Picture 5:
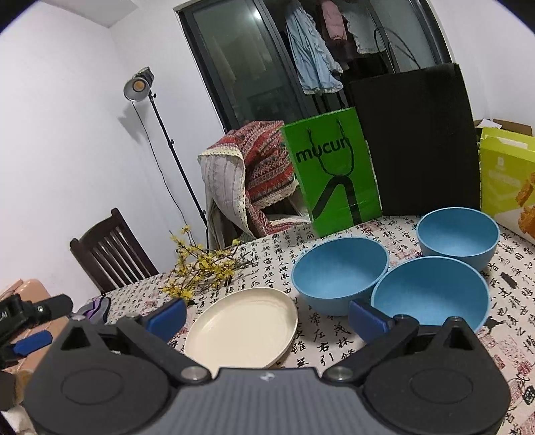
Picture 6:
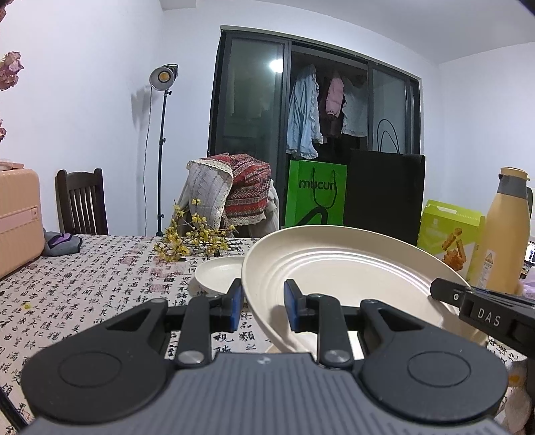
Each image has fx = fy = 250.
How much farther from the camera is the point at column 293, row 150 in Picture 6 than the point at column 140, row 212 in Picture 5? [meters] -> 1.400
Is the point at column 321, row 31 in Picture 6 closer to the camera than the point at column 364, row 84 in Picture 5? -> No
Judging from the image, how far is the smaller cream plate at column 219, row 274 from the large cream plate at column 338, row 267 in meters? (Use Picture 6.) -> 0.372
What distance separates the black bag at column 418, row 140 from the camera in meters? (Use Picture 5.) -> 0.434
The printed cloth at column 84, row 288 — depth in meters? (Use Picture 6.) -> 0.399
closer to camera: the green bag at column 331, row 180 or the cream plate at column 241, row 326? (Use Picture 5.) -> cream plate
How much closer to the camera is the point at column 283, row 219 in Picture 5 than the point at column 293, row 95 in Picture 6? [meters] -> 1.631
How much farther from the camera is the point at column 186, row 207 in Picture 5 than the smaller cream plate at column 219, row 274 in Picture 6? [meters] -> 1.362
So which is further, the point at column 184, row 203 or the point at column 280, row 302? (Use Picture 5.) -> point at column 184, row 203
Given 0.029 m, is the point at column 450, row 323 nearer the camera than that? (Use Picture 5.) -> No
